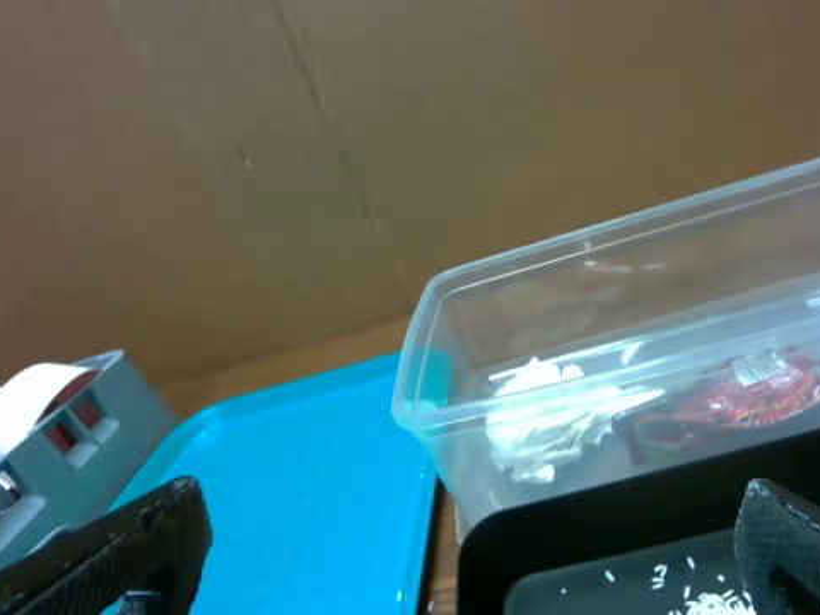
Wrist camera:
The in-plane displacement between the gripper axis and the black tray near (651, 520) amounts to 9 centimetres right and 14 centimetres down.
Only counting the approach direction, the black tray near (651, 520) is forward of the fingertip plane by 13 centimetres.
